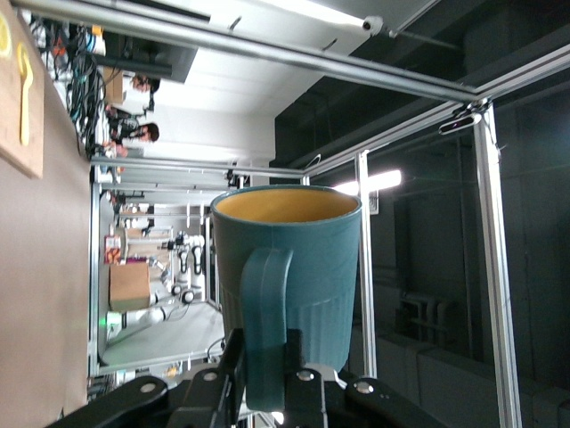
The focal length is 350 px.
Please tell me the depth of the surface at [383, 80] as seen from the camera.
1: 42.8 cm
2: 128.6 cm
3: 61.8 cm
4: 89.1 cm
4: 89.1 cm
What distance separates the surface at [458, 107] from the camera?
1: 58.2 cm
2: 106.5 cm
2: 106.5 cm
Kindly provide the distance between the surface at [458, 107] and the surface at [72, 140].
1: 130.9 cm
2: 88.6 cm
1: 130.9 cm
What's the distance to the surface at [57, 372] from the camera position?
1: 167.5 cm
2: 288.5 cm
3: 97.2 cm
3: 97.2 cm
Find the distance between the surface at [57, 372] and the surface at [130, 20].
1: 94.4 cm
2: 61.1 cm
1: 94.4 cm
